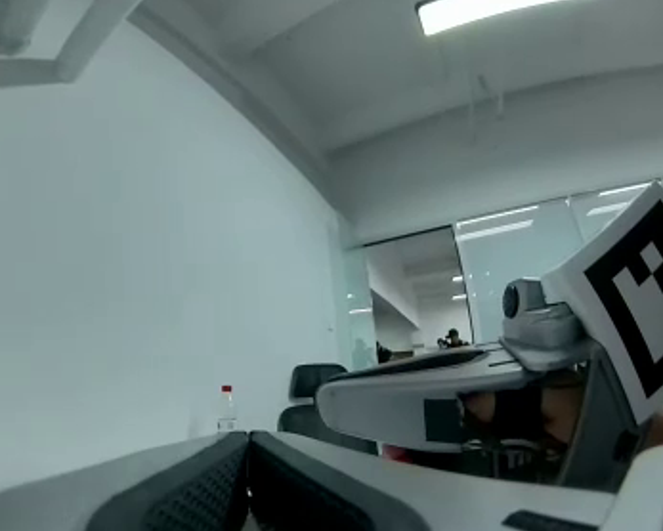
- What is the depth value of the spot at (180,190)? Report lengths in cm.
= 93.6
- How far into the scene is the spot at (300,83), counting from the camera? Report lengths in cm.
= 239.3
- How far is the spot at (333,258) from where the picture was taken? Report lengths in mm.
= 2346
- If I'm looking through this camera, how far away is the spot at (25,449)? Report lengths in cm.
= 30.3
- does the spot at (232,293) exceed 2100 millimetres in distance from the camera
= Nope.
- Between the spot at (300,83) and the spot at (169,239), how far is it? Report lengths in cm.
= 221.1
